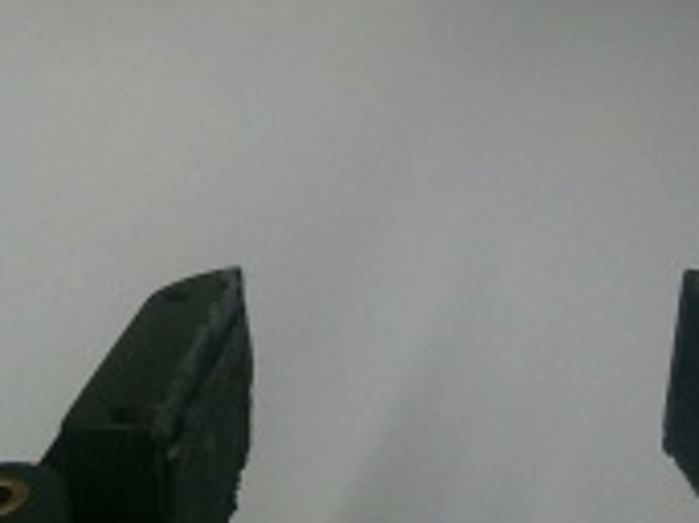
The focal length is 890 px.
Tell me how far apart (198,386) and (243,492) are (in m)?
0.127

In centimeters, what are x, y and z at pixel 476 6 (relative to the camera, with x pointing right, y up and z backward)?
(4.2, 8.4, -29.2)

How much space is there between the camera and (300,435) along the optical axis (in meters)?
0.208

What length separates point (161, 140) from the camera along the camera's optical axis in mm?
261

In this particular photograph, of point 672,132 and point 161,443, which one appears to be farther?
point 672,132

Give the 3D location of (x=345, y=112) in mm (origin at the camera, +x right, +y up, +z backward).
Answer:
(-1, 44, -266)

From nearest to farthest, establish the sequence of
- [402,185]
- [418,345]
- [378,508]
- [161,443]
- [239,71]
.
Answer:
[161,443], [378,508], [418,345], [402,185], [239,71]

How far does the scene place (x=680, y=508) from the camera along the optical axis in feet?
0.640

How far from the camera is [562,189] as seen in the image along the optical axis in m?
0.247

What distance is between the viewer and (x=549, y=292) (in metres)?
0.229

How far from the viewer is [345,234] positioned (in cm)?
24.0

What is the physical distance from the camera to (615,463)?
0.660ft

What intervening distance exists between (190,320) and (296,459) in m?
0.122

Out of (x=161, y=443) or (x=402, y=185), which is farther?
(x=402, y=185)

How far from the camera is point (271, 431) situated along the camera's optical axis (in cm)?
20.8

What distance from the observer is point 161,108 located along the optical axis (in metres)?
0.268

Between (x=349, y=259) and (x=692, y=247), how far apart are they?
92mm

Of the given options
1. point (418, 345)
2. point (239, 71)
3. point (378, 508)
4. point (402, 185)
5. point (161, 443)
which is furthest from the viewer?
point (239, 71)

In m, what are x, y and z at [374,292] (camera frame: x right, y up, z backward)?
(0.007, -0.008, -0.230)

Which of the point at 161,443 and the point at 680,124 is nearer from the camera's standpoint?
the point at 161,443

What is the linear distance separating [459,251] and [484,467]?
0.200ft

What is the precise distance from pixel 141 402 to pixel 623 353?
16.7 centimetres
